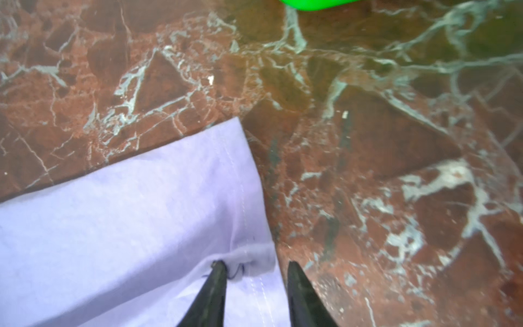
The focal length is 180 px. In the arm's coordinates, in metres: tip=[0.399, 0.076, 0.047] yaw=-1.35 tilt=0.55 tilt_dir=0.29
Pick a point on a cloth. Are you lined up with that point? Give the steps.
Cloth: pixel (113, 242)
Spot straight below the gripper: (254, 247)
Error right in the image ≈ -0.099 m
Error up in the image ≈ 0.003 m
Image right, in the arm's axes = (cos(yaw), sin(yaw)) = (cos(-1.35), sin(-1.35)) = (0.219, -0.976)
Image up, in the arm's axes = (-sin(yaw), cos(yaw)) = (0.976, 0.219)
Move = error right × image right + error up × image up = -0.099 × (0.219, -0.976) + 0.003 × (0.976, 0.219) = (-0.019, 0.097) m
New position = tip + move = (0.399, 0.076) + (-0.019, 0.097) = (0.380, 0.173) m
Length of the move = √((-0.019)² + 0.097²) = 0.099 m
Lined up (within 0.02 m)? 0.099 ≥ 0.02, so no
